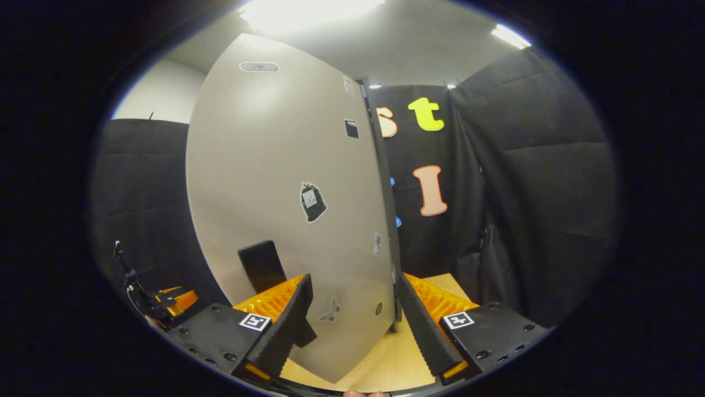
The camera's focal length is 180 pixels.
From the viewpoint of this shot, is the spot at (465, 130) under 40 centimeters away? Write 1 for yes and 0 for no.
0

what is distance of the spot at (498, 262) to the camera
72.2 centimeters.

What's the depth to the spot at (463, 154)?
89.4 centimeters.

Find the depth of the spot at (418, 215).
93.6 centimeters.

Could you figure out which of the spot at (473, 213) and the spot at (415, 326) is farther away?
The spot at (473, 213).

